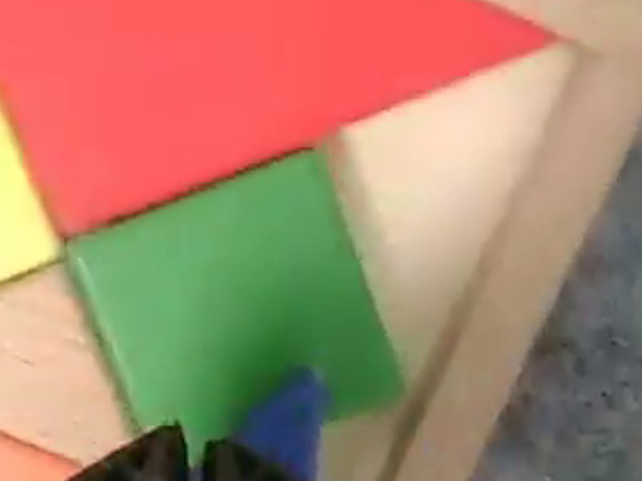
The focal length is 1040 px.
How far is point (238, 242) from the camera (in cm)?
14.0
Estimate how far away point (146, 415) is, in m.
0.142
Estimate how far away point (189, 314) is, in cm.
14.0
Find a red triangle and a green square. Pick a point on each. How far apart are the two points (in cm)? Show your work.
Red triangle: pixel (173, 31), depth ≈ 13.7 cm
Green square: pixel (231, 286), depth ≈ 14.0 cm
Gap across the image ≈ 3.4 cm
Depth gap = 14.0 - 13.7 = 0.3 cm
Total distance = sqrt(gap across the image^2 + depth gap^2) = sqrt(3.4^2 + 0.3^2) = 3.4 cm
